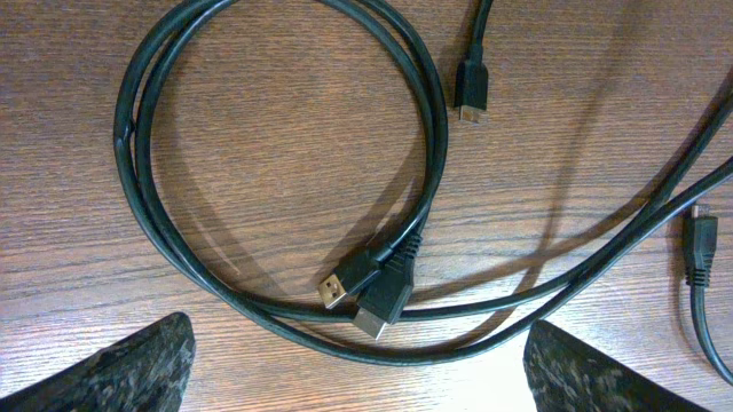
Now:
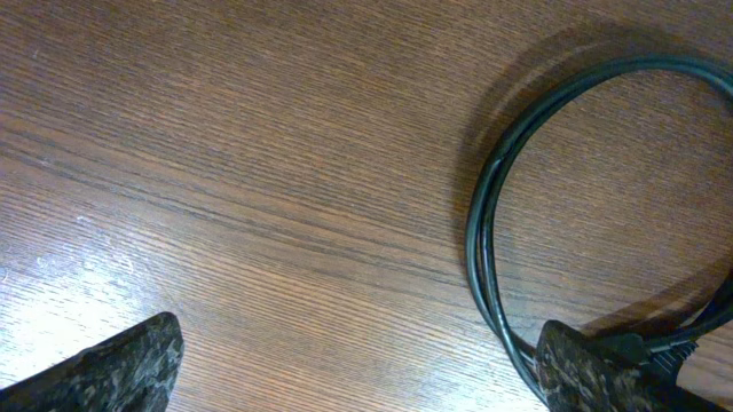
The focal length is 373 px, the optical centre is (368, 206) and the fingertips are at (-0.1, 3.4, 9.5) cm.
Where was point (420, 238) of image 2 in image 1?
[118, 242]
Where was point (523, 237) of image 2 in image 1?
[218, 201]
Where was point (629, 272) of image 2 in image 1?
[338, 194]
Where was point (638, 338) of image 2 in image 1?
[367, 253]
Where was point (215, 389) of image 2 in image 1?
out of view
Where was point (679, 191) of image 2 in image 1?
[342, 101]
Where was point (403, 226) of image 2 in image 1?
[94, 237]
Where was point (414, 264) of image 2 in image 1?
[126, 270]
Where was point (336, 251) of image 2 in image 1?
[39, 289]
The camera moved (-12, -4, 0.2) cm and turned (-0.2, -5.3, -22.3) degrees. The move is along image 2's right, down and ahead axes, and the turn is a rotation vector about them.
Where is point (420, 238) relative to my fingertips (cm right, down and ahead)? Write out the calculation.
In image 1: (118, 242)
Lens distortion: small
Corrected for the turn = (118, 242) rotated by (0.2, 5.3, 22.3) degrees = (169, 153)
Shift in x = 169 - 420 = -251 px
Pixels from centre = 169 - 368 = -199 px
Depth = (focal length * move right - pixels from centre * move ahead) / shift = (373 * (-12) - (-199) * 0.2) / (-251) = (-4476 - (-39.8)) / (-251) = -4436.2 / (-251) = 17.7 cm
Right of the camera = (x - centre x) * depth / focal length = (420 - 368) * 17.7 / 373 = 2.5 cm
Down from the camera = (y - centre y) * depth / focal length = (238 - 206) * 17.7 / 373 = 1.5 cm
From the fingertips = (right, down, depth) - fingertips = (2.5, 1.5, 17.7) - (-0.1, 3.4, 9.5) = (2.6, -1.9, 8.2) cm
Between the fingers? no
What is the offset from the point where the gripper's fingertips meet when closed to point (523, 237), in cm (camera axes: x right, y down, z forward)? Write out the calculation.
In image 1: (218, 201)
Lens distortion: small
Corrected for the turn = (218, 201) rotated by (0.2, 5.3, 22.3) degrees = (269, 152)
Shift in x = 269 - 523 = -254 px
Pixels from centre = 269 - 368 = -99 px
Depth = (focal length * move right - pixels from centre * move ahead) / shift = (373 * (-12) - (-99) * 0.2) / (-254) = (-4476 - (-19.8)) / (-254) = -4456.2 / (-254) = 17.5 cm
Right of the camera = (x - centre x) * depth / focal length = (523 - 368) * 17.5 / 373 = 7.3 cm
Down from the camera = (y - centre y) * depth / focal length = (237 - 206) * 17.5 / 373 = 1.5 cm
From the fingertips = (right, down, depth) - fingertips = (7.3, 1.5, 17.5) - (-0.1, 3.4, 9.5) = (7.4, -1.9, 8.0) cm
Between the fingers? no
